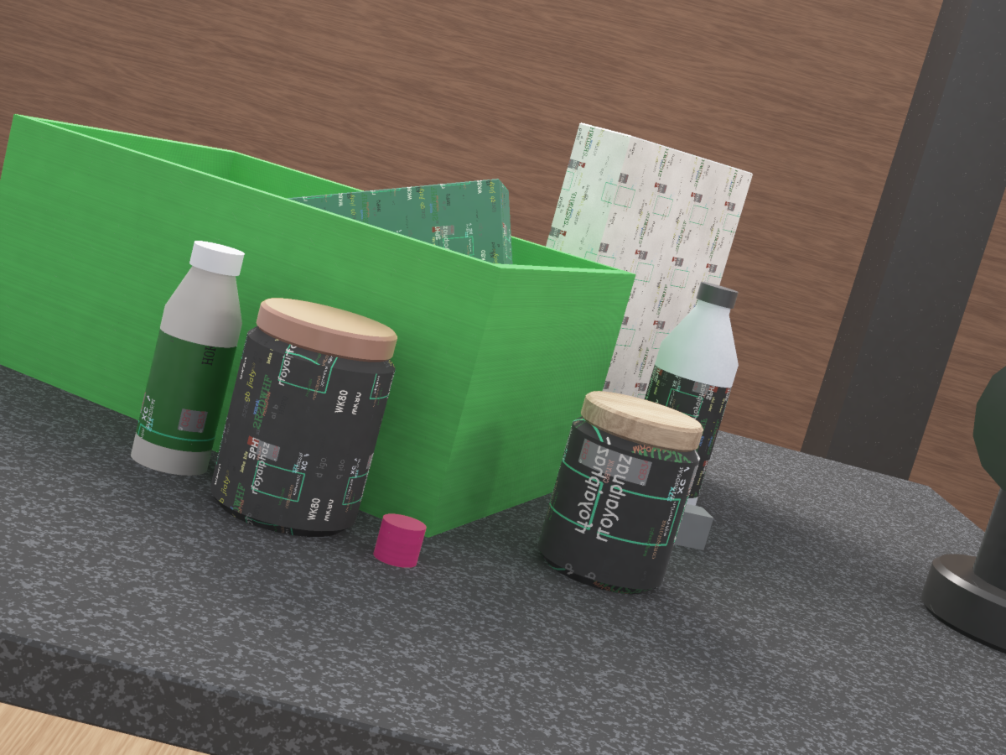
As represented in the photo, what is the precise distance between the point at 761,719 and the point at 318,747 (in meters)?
0.241

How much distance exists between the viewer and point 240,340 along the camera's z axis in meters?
0.878

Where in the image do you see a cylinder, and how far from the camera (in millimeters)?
(399,540), 762 millimeters

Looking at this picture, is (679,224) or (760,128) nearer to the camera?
(679,224)

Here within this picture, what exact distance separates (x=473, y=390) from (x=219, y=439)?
181 mm

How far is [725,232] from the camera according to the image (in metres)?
1.213

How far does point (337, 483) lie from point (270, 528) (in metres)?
0.045

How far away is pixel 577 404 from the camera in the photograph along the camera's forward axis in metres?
1.012

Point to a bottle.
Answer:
(191, 365)

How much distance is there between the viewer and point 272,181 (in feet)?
3.782

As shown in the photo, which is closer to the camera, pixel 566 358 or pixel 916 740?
pixel 916 740

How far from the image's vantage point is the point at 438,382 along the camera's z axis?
32.42 inches

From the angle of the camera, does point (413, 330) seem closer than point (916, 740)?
No

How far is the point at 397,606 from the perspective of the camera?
0.704 metres

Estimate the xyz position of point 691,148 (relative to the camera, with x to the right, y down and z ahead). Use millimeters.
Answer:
(520, -633, 3781)

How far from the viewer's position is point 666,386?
1.044m

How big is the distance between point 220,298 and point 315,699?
31.0 cm

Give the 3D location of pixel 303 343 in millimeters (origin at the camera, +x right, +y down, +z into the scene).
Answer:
(-108, -19, 746)

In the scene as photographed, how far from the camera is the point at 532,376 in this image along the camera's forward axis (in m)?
0.908
